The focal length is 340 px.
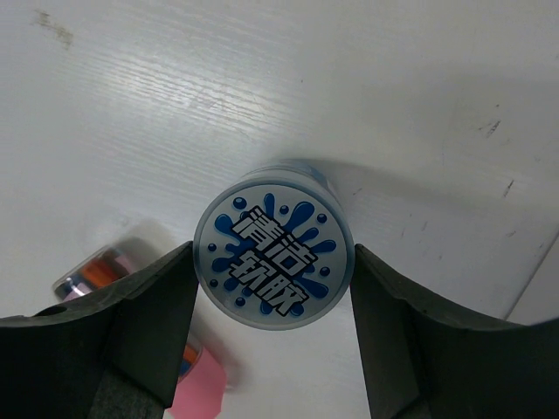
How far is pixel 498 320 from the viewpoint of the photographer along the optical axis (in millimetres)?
72

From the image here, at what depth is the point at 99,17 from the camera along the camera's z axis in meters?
0.195

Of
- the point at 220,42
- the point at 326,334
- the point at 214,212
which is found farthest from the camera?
the point at 326,334

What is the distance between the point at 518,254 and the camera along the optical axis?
0.207 meters

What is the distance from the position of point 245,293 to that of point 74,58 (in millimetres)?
179

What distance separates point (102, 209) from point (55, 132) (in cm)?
5.6

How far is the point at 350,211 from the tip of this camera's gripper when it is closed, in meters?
0.078

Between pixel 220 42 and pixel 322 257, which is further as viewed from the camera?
pixel 220 42

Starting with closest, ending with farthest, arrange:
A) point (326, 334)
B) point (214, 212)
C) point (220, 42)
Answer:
1. point (214, 212)
2. point (220, 42)
3. point (326, 334)

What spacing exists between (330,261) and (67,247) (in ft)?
0.656

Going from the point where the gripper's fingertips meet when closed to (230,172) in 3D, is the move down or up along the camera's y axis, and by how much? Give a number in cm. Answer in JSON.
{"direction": "up", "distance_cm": 4.0}

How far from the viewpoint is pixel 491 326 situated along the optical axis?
64mm

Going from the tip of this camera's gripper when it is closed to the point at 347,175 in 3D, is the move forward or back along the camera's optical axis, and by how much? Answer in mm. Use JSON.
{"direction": "forward", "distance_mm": 56}

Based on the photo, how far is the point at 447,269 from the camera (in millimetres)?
214

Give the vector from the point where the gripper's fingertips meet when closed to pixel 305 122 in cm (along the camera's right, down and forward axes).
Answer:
(1.6, -6.8, 5.0)

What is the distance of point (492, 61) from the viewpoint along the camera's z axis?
0.182 meters

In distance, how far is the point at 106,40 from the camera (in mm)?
198

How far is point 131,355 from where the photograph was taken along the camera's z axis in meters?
0.083

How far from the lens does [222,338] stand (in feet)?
0.800

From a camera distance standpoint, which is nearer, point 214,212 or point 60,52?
point 214,212

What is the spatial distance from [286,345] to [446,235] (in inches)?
5.12

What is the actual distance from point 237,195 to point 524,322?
0.206 metres

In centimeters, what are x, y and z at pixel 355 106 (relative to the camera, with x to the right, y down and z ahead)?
(3.9, -5.7, 19.5)

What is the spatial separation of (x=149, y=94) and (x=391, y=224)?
16.6 centimetres

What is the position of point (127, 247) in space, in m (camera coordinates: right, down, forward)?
(-0.108, 0.028, 0.232)

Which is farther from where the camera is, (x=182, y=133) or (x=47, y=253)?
(x=47, y=253)

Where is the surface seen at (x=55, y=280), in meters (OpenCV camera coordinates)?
(-0.167, 0.053, 0.245)
